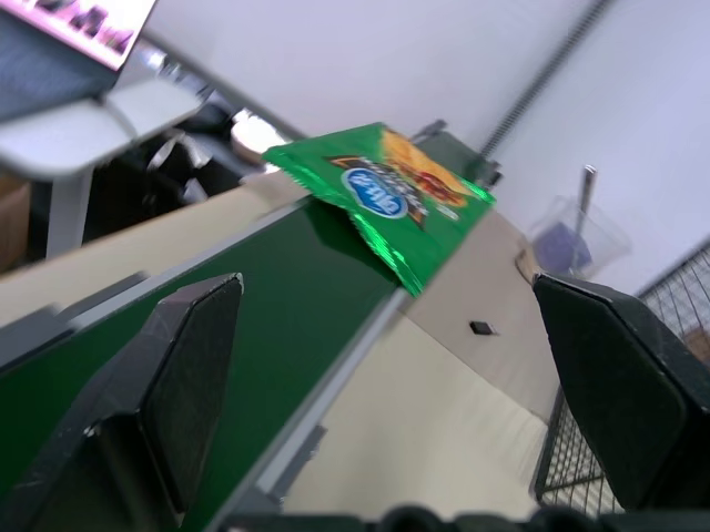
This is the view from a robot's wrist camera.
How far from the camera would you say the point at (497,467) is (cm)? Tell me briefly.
Roughly 31.3 cm from the viewpoint.

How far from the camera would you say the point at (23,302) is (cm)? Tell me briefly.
Roughly 22.0 cm from the viewpoint.

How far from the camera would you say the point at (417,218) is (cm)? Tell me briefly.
Roughly 32.4 cm from the viewpoint.

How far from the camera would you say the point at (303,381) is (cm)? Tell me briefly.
Roughly 18.4 cm from the viewpoint.

